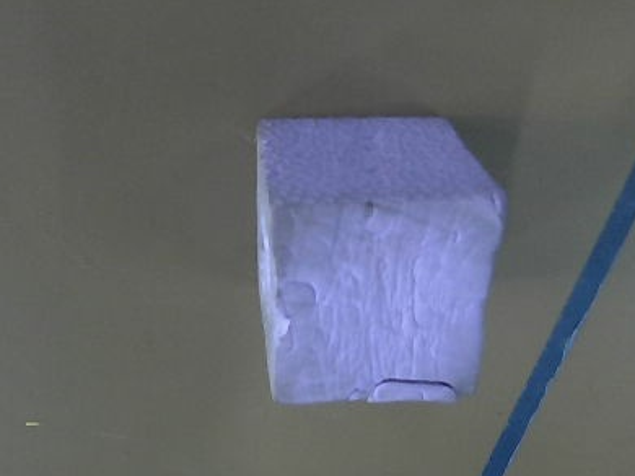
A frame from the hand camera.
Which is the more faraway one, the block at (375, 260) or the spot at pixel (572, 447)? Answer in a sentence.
Comparing the block at (375, 260) with the spot at pixel (572, 447), the object at greater depth is the spot at pixel (572, 447).
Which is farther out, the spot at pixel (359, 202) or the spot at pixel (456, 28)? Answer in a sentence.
In terms of distance to the camera, between the spot at pixel (359, 202) and the spot at pixel (456, 28) the larger belongs to the spot at pixel (456, 28).
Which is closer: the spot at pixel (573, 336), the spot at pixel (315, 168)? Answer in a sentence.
Of the spot at pixel (573, 336) and the spot at pixel (315, 168), the camera is closer to the spot at pixel (315, 168).
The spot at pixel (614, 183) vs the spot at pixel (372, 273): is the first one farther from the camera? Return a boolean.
true
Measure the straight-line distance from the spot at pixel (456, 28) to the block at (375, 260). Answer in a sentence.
The actual distance between the spot at pixel (456, 28) and the block at (375, 260) is close to 8.0 cm.
